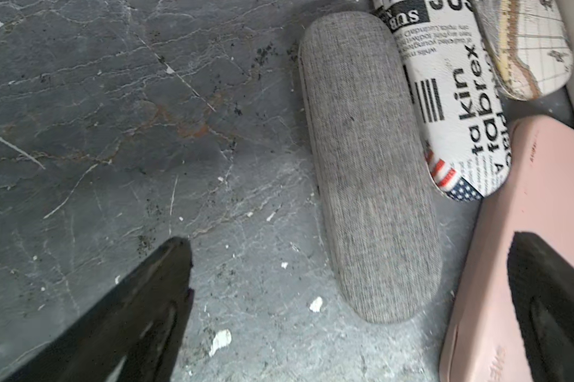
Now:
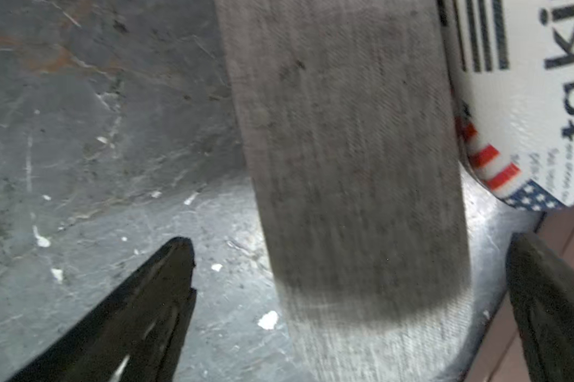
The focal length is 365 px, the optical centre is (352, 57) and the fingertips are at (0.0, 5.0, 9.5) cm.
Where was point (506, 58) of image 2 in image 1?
[442, 115]
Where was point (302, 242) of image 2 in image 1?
[353, 212]
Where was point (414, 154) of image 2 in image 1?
[406, 162]
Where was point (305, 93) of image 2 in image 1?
[354, 132]
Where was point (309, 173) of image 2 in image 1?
[357, 172]
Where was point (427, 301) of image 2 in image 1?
[418, 246]
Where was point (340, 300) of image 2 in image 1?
[374, 246]
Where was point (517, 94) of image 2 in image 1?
[449, 131]
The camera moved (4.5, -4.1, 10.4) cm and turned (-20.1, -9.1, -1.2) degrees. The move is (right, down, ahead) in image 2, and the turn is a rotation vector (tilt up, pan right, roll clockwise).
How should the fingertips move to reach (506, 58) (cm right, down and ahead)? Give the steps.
Same point in image 1: (442, 115)
Lens distortion: small, but non-square pixels can throw off triangulation
Depth by eye ≈ 9.6 cm
Right of the camera = (x − centre x) × depth / focal length = (506 − 352) × 9.6 / 365 = 4.1 cm
Down from the camera = (y − centre y) × depth / focal length = (58 − 57) × 9.6 / 365 = 0.0 cm
Offset = (right, down, depth) − fingertips = (4.1, 0.0, 9.6) − (0.0, 5.0, 9.5) = (4.1, -5.0, 0.1) cm
Is that point where the fingertips would close? no
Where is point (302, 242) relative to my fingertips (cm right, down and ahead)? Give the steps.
Same point in image 1: (353, 212)
Lens distortion: small
Without the rotation = (353, 212) rotated by (20.1, 9.1, 1.2) degrees = (408, 77)
Shift in y = 77 − 242 = -165 px
Pixels from centre = 77 − 57 = 20 px
Depth = (focal length × move down − pixels from centre × move ahead) / shift = (365 × (-4.1) − 20 × 10.4) / (-165) = (-1496.5 − 208) / (-165) = -1704.5 / (-165) = 10.3 cm
Right of the camera ≈ -1.4 cm
Down from the camera ≈ 5.0 cm
Offset = (right, down, depth) − fingertips = (-1.4, 5.0, 10.3) − (0.0, 5.0, 9.5) = (-1.4, 0.0, 0.8) cm
Is that point where the fingertips would close? maybe
